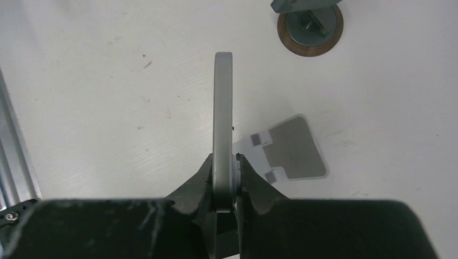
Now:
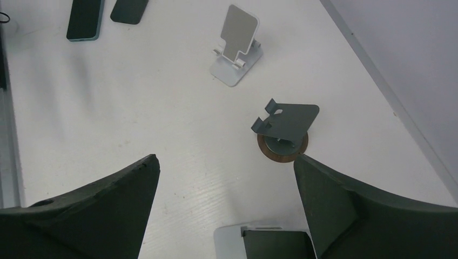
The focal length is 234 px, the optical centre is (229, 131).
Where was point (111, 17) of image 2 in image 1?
out of view
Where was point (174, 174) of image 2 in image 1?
[176, 73]
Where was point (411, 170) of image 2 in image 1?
out of view
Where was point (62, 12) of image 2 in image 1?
out of view
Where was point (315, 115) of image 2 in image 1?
out of view
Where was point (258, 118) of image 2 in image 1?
out of view
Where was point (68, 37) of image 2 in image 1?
out of view
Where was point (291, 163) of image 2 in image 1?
[319, 57]
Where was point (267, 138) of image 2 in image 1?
[289, 25]
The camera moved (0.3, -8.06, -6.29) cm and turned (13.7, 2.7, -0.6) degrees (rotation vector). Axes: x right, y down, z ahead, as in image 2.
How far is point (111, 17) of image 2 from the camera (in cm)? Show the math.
In image 1: out of view, so can't triangulate
Depth by eye ~ 53.0 cm
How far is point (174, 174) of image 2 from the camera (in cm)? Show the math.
In image 1: (176, 73)
Lens distortion: small
Without the rotation = (176, 73) rotated by (-13.7, -2.7, 0.6) degrees = (166, 129)
Disparity in y = 129 - 174 = -45 px
Pixels from centre = 129 - 131 = -2 px
Depth = (focal length * move down - pixels from centre * move ahead) / disparity = (234 * (-8.06) - (-2) * (-6.29)) / (-45) = (-1886.04 - 12.58) / (-45) = -1898.62 / (-45) = 42.2 cm
